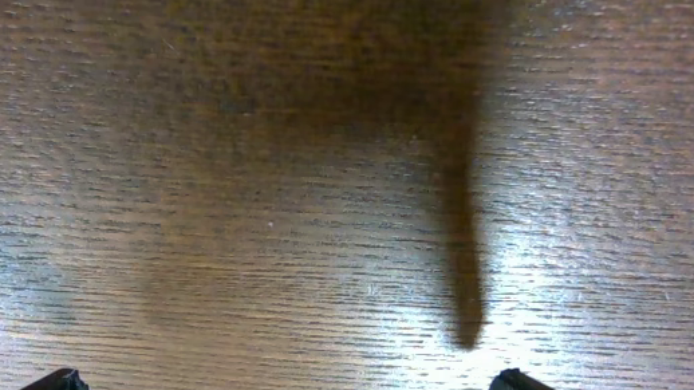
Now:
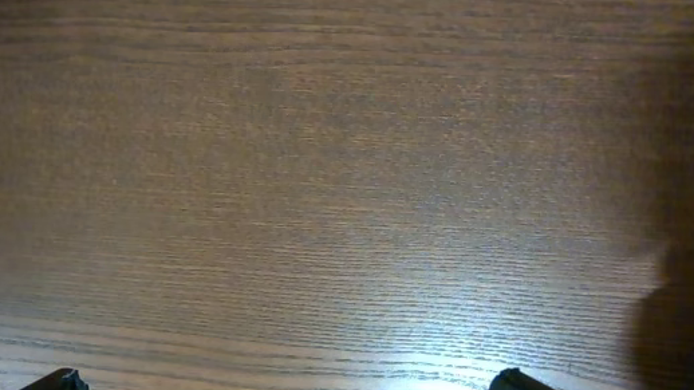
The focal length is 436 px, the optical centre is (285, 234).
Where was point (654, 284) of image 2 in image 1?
out of view
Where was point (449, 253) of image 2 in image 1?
[631, 325]
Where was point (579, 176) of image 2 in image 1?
out of view
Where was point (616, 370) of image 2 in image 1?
out of view
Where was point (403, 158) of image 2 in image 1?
[581, 116]
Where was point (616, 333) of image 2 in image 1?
out of view
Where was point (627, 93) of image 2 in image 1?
out of view
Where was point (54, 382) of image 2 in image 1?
on the gripper
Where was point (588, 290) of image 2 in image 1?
out of view
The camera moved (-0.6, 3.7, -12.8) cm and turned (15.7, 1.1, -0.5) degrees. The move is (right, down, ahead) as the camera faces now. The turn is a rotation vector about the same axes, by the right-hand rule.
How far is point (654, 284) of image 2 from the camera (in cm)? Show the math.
In image 1: out of view, so can't triangulate
Depth ~ 21.7 cm
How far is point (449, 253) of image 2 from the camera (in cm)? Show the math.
In image 1: (631, 325)
Lens distortion: small
Without the rotation = (631, 325) rotated by (-15.7, -1.1, 0.5) degrees = (651, 462)
Disparity in y = 462 - 253 = 209 px
Pixels from centre = 462 - 234 = 228 px
Depth = (focal length * move down - pixels from centre * move ahead) / disparity = (436 * 3.7 - 228 * (-12.8)) / 209 = (1613.2 - (-2918.4)) / 209 = 4531.6 / 209 = 21.7 cm
